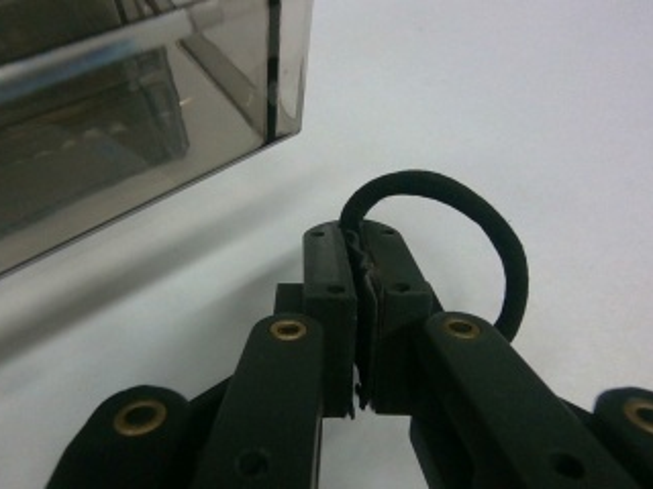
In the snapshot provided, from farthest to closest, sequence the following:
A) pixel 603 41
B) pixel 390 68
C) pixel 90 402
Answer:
pixel 603 41 → pixel 390 68 → pixel 90 402

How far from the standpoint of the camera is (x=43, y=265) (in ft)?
0.457

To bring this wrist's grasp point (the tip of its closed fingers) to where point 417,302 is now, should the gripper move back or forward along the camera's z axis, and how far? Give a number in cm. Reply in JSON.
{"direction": "back", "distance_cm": 3.4}

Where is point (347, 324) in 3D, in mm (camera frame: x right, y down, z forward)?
(4, 14, 79)

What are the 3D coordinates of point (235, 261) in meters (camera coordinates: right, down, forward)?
(-0.030, 0.006, 0.147)

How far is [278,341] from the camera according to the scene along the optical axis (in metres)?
0.069

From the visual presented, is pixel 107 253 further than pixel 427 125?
No

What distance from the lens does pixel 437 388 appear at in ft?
0.225

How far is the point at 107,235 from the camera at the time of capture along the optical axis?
0.484 feet

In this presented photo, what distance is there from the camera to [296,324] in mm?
74

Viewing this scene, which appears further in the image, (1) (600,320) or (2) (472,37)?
(2) (472,37)

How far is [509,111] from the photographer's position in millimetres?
201

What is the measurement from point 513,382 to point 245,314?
9.1cm

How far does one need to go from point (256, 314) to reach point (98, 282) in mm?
52

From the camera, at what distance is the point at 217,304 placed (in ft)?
0.454

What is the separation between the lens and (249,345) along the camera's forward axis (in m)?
0.068

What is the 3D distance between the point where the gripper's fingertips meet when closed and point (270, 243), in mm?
46

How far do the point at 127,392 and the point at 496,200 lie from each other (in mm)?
150

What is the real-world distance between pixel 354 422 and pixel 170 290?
0.069 meters

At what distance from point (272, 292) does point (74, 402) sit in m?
0.064

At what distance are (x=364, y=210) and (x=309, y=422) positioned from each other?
65 mm

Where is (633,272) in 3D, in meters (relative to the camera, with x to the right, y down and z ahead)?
(0.108, 0.010, 0.161)

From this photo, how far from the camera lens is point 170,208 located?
156 mm

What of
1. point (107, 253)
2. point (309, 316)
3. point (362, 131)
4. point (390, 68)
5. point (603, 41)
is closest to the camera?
point (309, 316)

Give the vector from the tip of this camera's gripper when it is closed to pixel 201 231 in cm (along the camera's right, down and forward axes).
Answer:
(-4.8, -1.2, 3.8)

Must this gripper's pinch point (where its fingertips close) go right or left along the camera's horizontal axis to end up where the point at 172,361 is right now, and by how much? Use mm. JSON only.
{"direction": "left", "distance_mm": 49}
